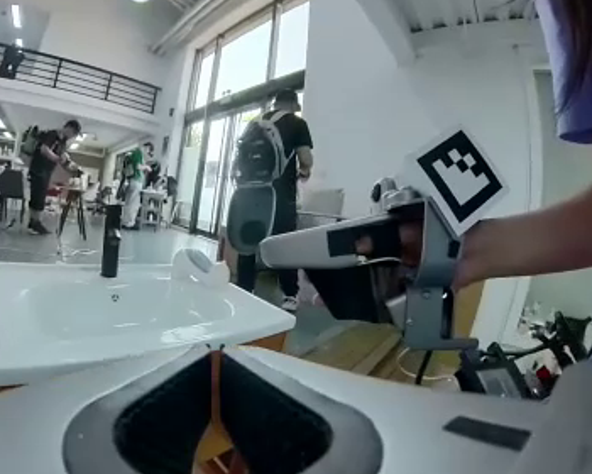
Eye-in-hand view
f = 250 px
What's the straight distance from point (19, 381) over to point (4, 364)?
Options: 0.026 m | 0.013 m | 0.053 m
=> 0.026 m
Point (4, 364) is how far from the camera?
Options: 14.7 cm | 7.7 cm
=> 14.7 cm
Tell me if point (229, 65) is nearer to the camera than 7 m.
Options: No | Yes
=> Yes
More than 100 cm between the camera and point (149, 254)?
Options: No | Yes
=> Yes
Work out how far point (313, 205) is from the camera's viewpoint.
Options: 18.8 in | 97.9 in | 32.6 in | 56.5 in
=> 97.9 in
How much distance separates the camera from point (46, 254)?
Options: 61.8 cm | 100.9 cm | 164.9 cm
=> 164.9 cm
